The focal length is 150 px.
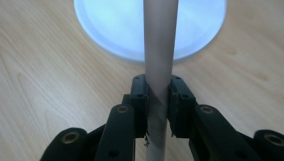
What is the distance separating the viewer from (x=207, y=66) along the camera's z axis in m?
0.19

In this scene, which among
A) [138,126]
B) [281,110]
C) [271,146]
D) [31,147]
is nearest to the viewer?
[271,146]

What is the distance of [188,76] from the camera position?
183mm

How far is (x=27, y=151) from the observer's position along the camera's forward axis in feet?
0.49

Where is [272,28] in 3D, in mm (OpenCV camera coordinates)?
(192, -76, 212)

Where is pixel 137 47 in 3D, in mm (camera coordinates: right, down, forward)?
(-5, -41, 181)

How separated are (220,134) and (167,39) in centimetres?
4.7

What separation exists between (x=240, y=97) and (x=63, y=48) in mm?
231

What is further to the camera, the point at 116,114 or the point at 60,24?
the point at 60,24

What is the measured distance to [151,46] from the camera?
7.3 centimetres

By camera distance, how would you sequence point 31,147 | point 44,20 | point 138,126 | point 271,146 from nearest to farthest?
point 271,146 < point 138,126 < point 31,147 < point 44,20

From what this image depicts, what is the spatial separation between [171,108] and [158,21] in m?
0.05

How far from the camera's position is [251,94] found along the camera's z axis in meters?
0.18

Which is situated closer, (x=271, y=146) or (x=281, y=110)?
(x=271, y=146)

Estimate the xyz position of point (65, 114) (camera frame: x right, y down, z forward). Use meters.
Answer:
(-0.085, 0.038, 0.163)

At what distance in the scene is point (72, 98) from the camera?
0.17 meters

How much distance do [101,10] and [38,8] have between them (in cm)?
9.2

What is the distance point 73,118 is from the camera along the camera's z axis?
16.2cm

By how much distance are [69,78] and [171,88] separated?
138mm

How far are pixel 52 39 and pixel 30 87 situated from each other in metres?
0.07

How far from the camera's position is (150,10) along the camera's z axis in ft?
0.21

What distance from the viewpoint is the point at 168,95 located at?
9.0cm

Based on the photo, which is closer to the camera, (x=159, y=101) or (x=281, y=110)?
(x=159, y=101)
